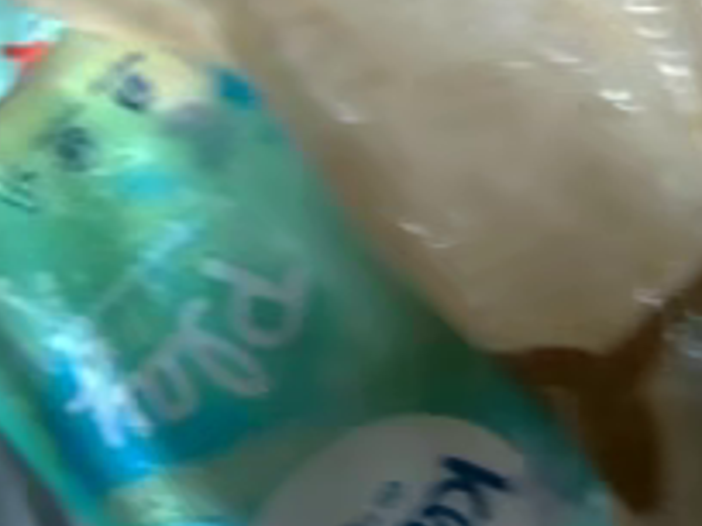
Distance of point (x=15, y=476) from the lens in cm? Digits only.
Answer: 17.9
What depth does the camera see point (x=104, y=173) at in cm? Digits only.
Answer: 11.8
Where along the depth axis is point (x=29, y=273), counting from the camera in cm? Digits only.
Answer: 12.1
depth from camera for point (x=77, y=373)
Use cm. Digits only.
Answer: 12.2
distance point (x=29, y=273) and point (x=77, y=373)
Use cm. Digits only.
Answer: 1.2
